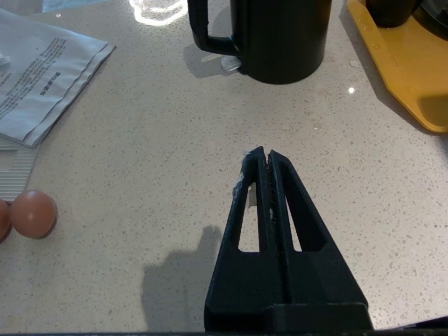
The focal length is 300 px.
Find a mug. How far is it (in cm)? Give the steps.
Location: (276, 41)
Opposite edges: (194, 42), (325, 42)
Size in the image = 325 - 194 = 131 px
True size ≈ 17.3 cm
Distance = focal length · true size / size in the image = 300 · 17.3 / 131 = 39.6 cm
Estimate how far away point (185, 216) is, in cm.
36.9
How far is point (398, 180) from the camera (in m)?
0.368
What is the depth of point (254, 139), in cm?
40.6
